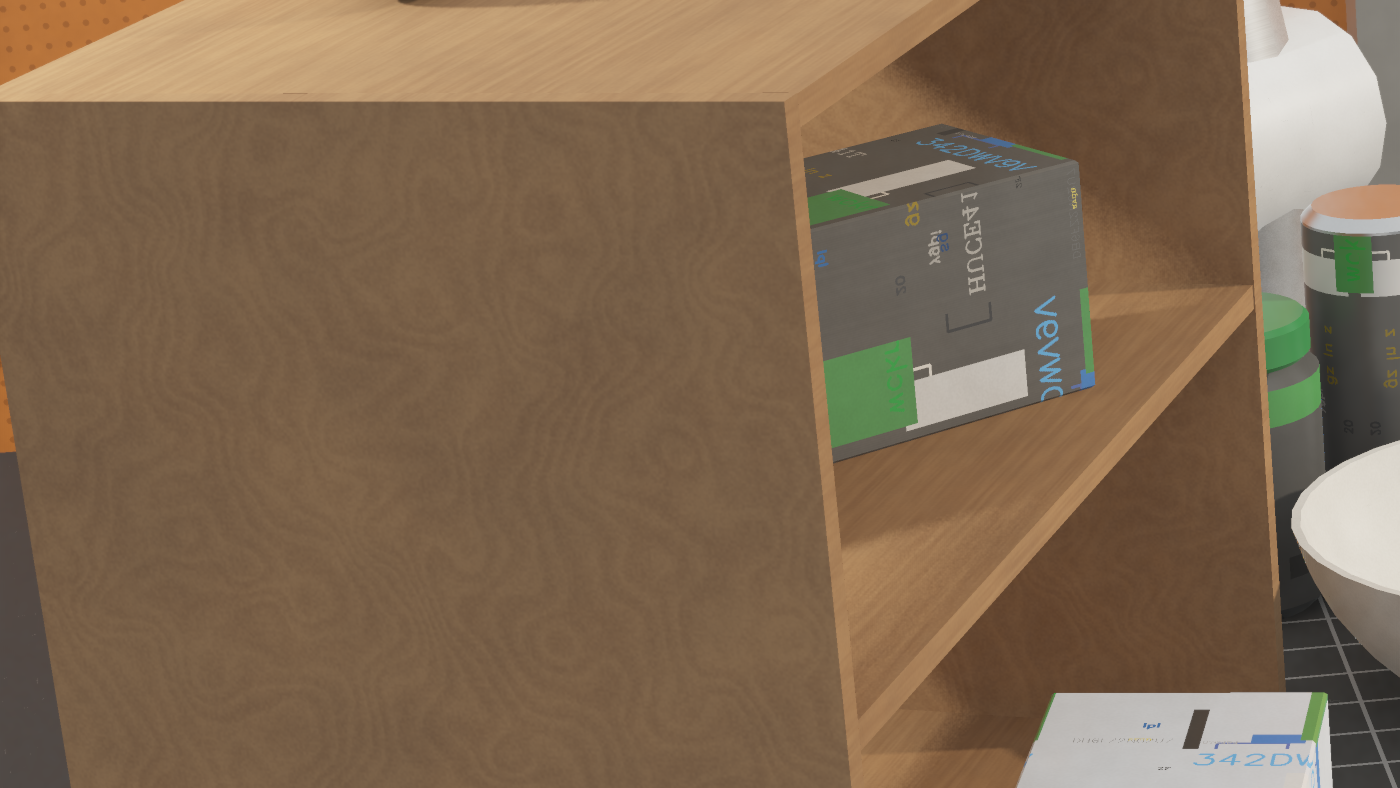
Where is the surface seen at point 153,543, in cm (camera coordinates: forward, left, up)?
(98.1, 13.6, -3.7)

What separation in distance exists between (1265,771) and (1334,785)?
11.72 inches

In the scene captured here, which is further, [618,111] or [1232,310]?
[1232,310]

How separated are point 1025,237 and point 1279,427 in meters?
0.269

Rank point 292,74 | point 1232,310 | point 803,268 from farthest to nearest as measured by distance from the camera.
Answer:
point 1232,310 > point 292,74 > point 803,268

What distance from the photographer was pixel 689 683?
3.060ft

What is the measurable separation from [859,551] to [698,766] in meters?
0.117

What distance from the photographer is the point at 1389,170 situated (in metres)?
3.787

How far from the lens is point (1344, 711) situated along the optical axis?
130.8 centimetres

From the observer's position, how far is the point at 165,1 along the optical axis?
13.079 feet

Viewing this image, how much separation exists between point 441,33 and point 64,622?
0.583 ft

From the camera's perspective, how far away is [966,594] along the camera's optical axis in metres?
1.000

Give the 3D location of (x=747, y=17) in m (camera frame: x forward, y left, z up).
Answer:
(0.963, -0.012, 0.092)

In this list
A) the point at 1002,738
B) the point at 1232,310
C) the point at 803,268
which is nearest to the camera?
the point at 803,268

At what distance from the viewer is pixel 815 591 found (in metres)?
0.911

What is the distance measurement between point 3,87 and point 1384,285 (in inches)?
22.87

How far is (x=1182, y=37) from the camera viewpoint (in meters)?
1.213

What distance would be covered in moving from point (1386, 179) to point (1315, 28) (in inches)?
89.22

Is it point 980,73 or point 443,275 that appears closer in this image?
point 443,275

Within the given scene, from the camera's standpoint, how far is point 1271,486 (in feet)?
4.119

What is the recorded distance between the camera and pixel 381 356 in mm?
937

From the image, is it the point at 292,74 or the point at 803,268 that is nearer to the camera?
the point at 803,268

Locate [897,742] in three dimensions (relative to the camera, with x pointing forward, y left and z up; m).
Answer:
(1.302, -0.065, -0.115)
